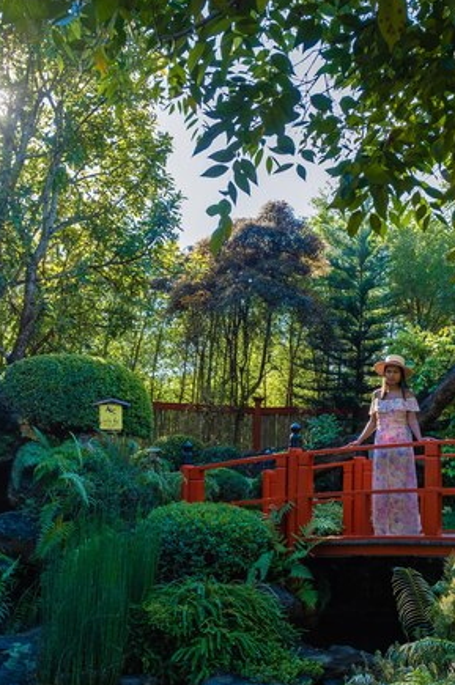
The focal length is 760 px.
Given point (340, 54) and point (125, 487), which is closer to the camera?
point (340, 54)

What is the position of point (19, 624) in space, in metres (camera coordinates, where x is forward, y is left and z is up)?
(6.32, 1.71, -2.32)

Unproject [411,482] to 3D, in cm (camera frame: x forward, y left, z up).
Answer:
(738, -179, -136)

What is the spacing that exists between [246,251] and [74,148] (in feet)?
13.5

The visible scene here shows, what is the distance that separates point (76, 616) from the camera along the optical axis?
4700 mm

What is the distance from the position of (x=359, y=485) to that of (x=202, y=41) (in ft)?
20.7

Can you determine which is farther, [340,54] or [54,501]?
[54,501]

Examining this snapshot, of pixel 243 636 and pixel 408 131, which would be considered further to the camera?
pixel 243 636

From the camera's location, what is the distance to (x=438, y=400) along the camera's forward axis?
10.4 meters

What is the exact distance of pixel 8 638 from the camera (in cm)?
547

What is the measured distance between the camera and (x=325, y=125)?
3.04m

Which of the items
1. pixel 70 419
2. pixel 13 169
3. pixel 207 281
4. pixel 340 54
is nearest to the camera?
pixel 340 54

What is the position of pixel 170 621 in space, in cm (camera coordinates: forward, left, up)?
(539, 40, -196)

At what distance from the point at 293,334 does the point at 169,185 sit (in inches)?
219

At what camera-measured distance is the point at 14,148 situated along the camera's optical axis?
13.5 metres

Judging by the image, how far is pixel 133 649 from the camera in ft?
17.5

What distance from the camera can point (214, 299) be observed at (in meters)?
15.4

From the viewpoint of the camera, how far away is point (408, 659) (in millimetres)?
4586

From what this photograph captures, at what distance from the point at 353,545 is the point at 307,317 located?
27.2ft

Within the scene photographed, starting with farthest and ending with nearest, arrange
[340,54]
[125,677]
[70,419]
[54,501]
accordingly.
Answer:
1. [70,419]
2. [54,501]
3. [125,677]
4. [340,54]

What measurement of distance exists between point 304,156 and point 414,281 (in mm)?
23310

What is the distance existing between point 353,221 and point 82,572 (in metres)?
3.11

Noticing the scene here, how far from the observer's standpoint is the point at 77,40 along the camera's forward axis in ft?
8.00
